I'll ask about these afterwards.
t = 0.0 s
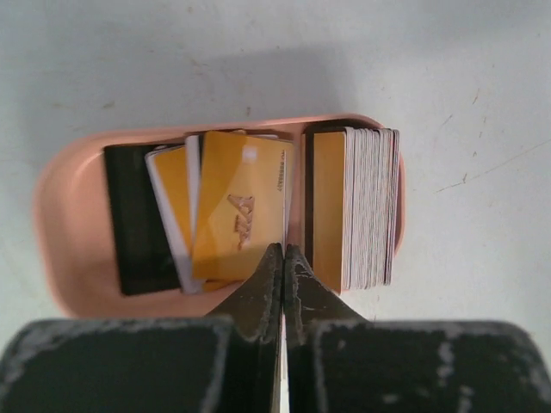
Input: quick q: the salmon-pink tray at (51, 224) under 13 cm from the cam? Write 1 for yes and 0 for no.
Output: 0
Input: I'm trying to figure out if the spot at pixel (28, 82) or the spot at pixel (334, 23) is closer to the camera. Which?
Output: It's the spot at pixel (28, 82).
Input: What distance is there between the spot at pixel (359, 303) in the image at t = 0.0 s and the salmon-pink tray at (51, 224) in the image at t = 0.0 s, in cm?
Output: About 20.4 cm.
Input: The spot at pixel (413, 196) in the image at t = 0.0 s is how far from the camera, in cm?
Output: That's 27.0 cm.
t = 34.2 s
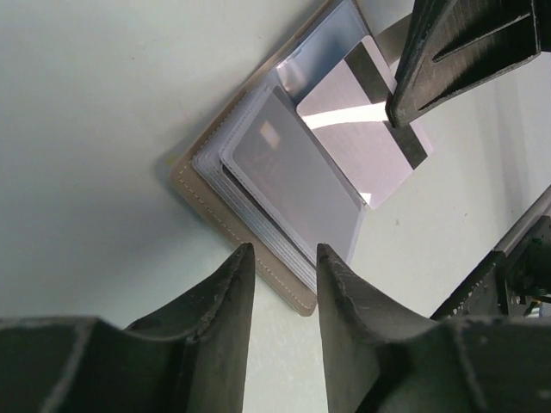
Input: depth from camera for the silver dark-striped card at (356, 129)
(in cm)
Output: Somewhere near 20.0 cm.
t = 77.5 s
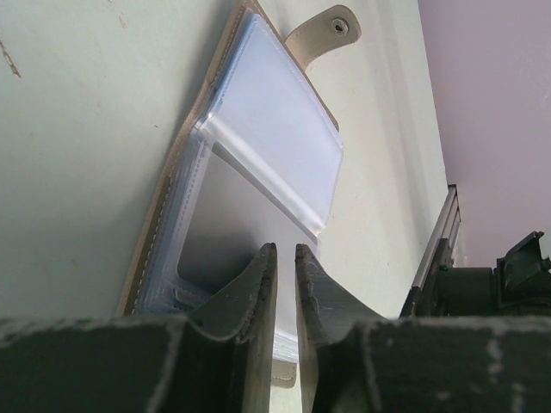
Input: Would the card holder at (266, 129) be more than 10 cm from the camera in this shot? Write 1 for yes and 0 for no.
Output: 1
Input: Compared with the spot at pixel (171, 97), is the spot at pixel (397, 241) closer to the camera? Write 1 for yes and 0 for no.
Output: 0
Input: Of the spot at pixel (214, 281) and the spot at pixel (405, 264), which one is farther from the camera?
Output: Looks like the spot at pixel (405, 264).
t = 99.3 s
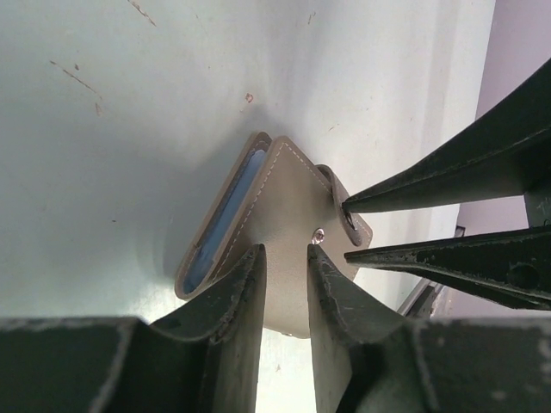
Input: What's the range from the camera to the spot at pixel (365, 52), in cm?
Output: 23.0 cm from the camera.
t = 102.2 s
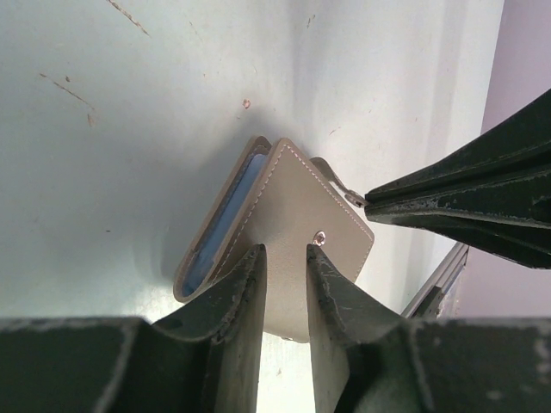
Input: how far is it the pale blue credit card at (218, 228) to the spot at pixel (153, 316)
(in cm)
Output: It's about 4.1 cm.
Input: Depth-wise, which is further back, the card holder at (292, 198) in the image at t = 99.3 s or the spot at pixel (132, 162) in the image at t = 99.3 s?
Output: It would be the card holder at (292, 198) in the image at t = 99.3 s.
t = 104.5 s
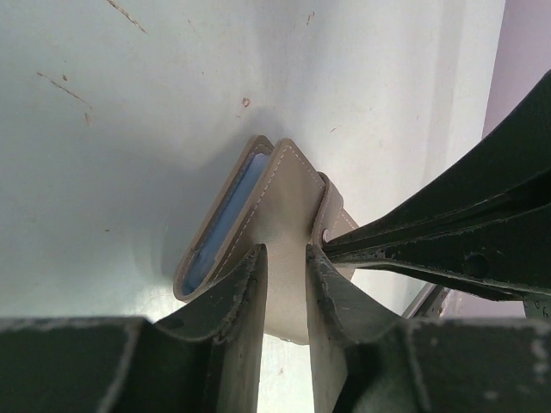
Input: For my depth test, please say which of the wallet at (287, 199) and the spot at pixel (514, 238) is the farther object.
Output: The wallet at (287, 199), it's more distant.
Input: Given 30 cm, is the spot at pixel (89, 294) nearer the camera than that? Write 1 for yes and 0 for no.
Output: 1
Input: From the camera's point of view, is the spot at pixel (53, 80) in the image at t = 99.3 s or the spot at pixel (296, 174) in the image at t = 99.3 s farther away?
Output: The spot at pixel (296, 174) in the image at t = 99.3 s is further.
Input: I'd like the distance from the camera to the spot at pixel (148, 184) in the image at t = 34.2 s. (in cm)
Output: It's roughly 14.4 cm from the lens.
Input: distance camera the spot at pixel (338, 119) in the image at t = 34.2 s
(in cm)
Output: It's about 19.4 cm away.
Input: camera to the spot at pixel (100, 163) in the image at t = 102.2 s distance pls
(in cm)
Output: The spot at pixel (100, 163) in the image at t = 102.2 s sits about 11.3 cm away.
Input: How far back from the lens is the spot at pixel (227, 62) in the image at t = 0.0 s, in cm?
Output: 21.5 cm, roughly.
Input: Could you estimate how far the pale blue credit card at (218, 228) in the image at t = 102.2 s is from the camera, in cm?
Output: About 15.0 cm.
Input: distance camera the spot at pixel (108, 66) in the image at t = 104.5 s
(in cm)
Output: Looks like 10.9 cm.
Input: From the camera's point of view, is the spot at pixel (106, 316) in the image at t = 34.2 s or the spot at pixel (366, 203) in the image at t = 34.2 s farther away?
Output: The spot at pixel (366, 203) in the image at t = 34.2 s, it's more distant.
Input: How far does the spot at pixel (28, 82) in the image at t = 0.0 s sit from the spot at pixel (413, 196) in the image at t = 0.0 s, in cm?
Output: Somewhere around 24.6 cm.
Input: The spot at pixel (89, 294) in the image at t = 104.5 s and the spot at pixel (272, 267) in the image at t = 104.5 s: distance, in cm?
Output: About 7.2 cm apart.
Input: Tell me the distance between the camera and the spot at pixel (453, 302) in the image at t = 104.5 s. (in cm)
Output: Around 61.5 cm.
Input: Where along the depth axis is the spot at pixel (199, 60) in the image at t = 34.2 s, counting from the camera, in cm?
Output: Approximately 15.9 cm.
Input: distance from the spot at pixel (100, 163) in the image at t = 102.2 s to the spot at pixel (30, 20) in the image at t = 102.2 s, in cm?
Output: 3.9 cm
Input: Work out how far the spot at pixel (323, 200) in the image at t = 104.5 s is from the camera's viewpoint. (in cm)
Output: The depth is 17.5 cm.
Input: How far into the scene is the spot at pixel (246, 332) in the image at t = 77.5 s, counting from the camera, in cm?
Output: It's about 6.6 cm away.
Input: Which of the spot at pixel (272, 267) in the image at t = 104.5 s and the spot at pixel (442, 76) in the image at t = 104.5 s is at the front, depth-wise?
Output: Should be the spot at pixel (272, 267) in the image at t = 104.5 s.
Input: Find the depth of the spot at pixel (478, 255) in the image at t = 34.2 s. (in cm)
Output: Its depth is about 35.3 cm.
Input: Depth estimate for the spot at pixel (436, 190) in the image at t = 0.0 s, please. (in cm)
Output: Looks like 27.4 cm.
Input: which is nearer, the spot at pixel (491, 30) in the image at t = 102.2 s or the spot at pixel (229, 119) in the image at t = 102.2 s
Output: The spot at pixel (229, 119) in the image at t = 102.2 s is nearer.
